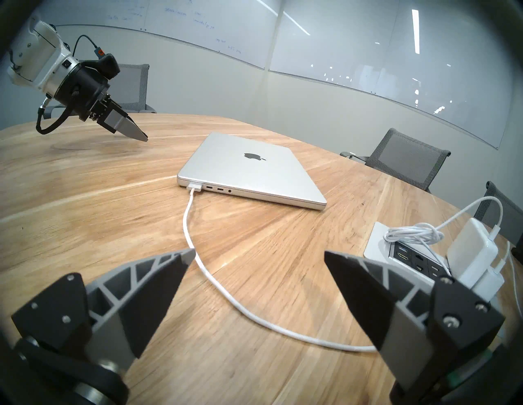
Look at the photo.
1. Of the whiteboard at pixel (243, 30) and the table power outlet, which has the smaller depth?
The table power outlet.
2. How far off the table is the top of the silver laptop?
2.0 centimeters.
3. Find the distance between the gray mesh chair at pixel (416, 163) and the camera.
110.8 centimeters.
